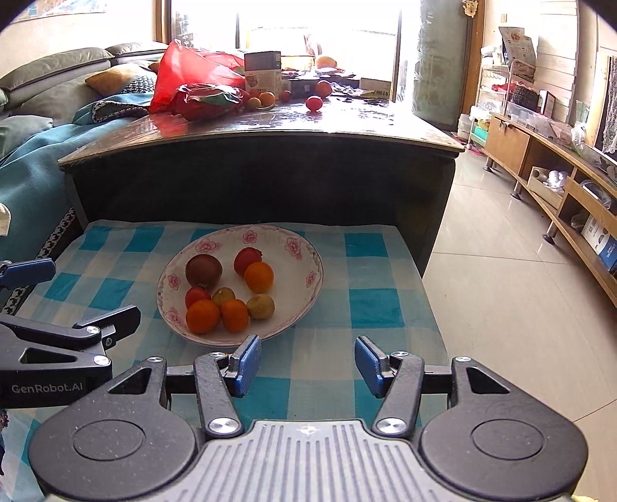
Seen from the camera, point 545,238 lies at a depth of thirty-six inches.
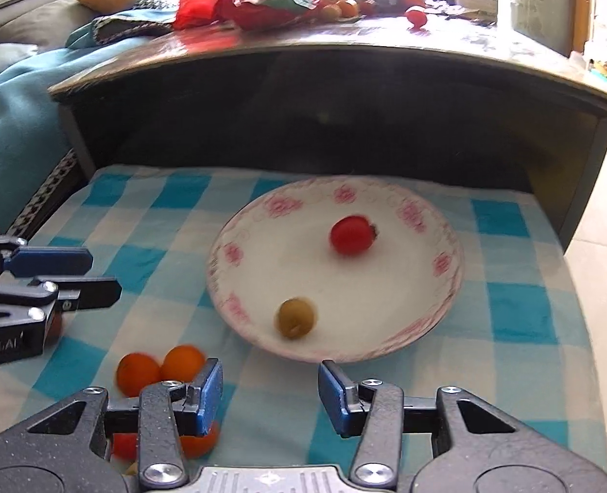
Seen from the camera, point 484,390 lies at a depth of eight inches.
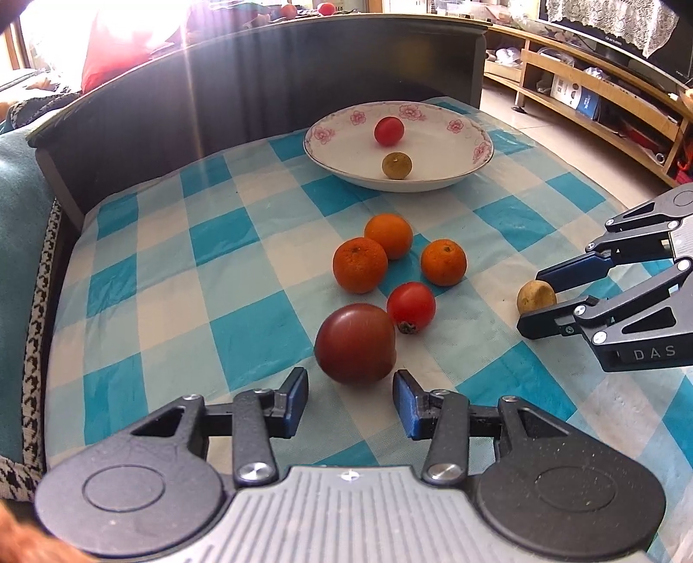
Seen from the camera, point 198,279 lies at a depth of nine inches.
